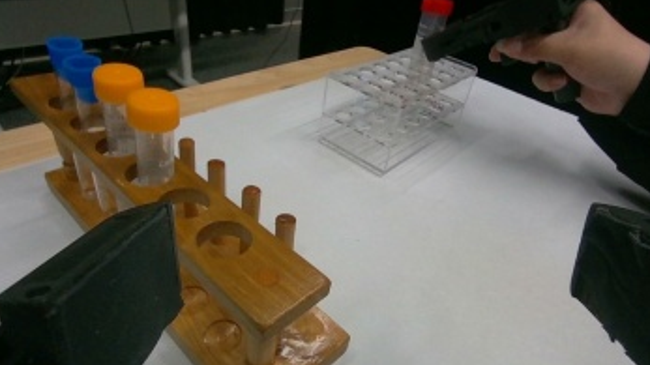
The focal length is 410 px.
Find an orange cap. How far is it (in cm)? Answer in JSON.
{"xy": [154, 103], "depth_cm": 16.9}
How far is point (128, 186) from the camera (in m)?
0.187
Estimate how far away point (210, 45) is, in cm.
225.9
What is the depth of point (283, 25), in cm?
270.6
